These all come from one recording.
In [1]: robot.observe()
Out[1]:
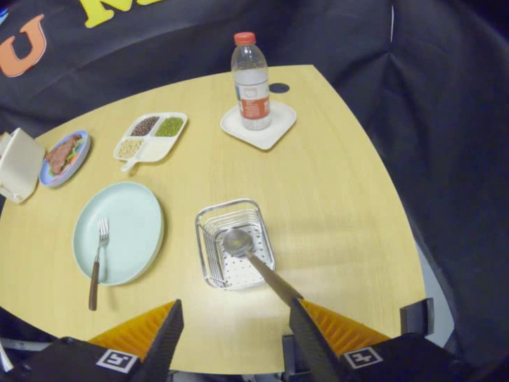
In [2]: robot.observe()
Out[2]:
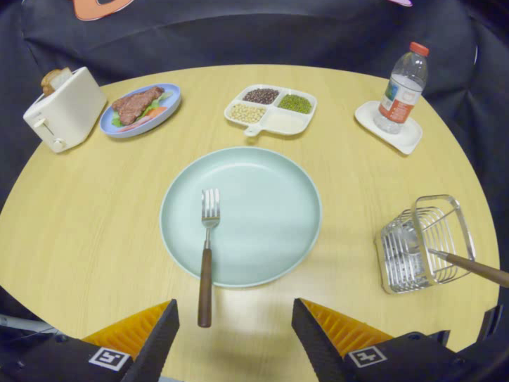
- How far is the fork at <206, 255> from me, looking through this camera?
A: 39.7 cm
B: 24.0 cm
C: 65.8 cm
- B
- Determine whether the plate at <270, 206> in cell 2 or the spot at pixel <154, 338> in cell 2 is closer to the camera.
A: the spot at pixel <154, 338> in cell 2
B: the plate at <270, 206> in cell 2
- A
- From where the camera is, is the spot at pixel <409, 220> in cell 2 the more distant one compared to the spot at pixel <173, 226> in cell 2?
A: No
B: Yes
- A
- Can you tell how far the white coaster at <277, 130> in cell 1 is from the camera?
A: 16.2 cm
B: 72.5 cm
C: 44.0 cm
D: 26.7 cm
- C
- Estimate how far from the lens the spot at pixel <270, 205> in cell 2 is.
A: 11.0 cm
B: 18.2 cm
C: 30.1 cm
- C
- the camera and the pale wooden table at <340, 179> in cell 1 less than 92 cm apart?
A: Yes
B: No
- A
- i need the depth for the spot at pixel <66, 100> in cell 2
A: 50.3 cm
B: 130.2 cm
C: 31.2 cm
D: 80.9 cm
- C
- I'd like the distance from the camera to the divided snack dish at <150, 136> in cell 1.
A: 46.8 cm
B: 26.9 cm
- A
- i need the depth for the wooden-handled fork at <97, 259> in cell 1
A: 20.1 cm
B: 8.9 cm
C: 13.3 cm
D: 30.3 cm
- D
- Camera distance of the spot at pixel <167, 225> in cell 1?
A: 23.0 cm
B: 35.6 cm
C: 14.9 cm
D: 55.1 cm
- B
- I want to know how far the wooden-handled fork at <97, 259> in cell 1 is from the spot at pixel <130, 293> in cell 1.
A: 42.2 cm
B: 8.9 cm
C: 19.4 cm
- B
